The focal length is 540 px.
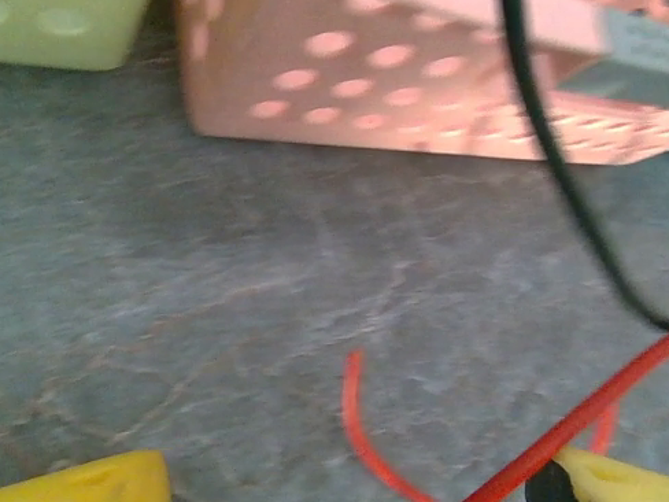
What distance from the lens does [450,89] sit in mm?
132

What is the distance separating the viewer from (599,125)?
6.78 inches

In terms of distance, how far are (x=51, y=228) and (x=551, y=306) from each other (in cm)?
16.8

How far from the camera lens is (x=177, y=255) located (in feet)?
0.45

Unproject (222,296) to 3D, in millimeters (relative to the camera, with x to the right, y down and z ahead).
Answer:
(-29, 12, 140)

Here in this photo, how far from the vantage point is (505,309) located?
0.620 ft

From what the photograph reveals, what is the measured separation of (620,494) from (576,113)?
0.385ft

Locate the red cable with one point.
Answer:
[592, 409]

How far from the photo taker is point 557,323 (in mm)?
201

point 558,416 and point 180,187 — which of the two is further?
point 558,416

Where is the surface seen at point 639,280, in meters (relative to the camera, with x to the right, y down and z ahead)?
(0.133, 0.013, 0.233)

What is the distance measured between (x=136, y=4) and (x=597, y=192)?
0.645 ft

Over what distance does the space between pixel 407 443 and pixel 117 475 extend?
9.8 cm

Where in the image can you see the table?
(183,302)

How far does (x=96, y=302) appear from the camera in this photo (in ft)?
0.41

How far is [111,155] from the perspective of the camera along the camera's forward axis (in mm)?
135

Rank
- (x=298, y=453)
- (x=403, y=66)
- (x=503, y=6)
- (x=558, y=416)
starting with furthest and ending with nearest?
(x=558, y=416) > (x=298, y=453) > (x=403, y=66) > (x=503, y=6)

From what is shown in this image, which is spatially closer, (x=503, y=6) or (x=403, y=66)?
(x=503, y=6)

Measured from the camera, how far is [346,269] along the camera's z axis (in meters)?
0.16
